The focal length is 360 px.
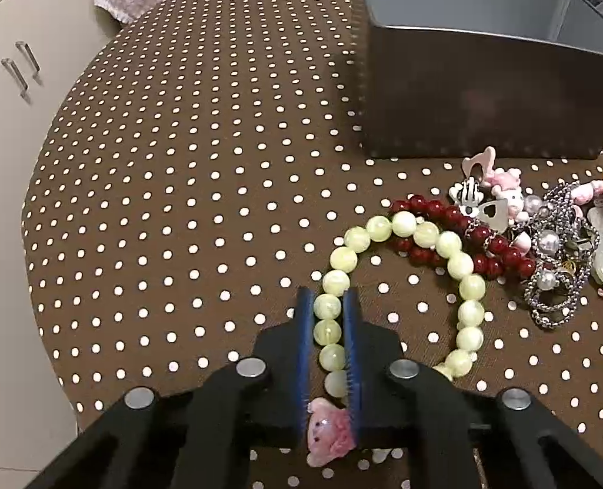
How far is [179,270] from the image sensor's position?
0.141 metres

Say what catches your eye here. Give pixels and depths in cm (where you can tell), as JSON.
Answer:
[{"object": "polka-dot table", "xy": [183, 175], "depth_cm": 16.4}, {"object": "dark grey box", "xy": [485, 104], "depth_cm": 12.9}, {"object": "silver chain", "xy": [555, 270]}, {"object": "pale green bead bracelet", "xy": [460, 266]}, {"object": "dark red bead bracelet", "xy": [443, 213]}, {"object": "pink charm", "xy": [327, 436], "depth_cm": 10.1}]

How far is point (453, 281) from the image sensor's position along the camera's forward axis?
0.425ft

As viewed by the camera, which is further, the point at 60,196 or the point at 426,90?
the point at 60,196

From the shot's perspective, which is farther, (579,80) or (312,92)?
(312,92)

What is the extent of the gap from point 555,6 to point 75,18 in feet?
3.477

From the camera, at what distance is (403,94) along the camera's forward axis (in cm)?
12.8

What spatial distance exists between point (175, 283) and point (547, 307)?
0.480ft

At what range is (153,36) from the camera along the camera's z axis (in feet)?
0.795

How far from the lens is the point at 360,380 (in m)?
0.077

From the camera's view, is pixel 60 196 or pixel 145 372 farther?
pixel 60 196

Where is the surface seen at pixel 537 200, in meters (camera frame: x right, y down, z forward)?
(0.100, -0.017, 0.130)

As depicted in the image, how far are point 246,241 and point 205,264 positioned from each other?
0.019 metres

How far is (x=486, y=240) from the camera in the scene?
125 millimetres

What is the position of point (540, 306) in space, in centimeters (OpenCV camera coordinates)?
(9.0, 2.6, 11.5)

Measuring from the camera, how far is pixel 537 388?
104 mm

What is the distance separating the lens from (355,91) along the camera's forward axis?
18.5 centimetres

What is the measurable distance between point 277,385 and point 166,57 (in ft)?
0.774
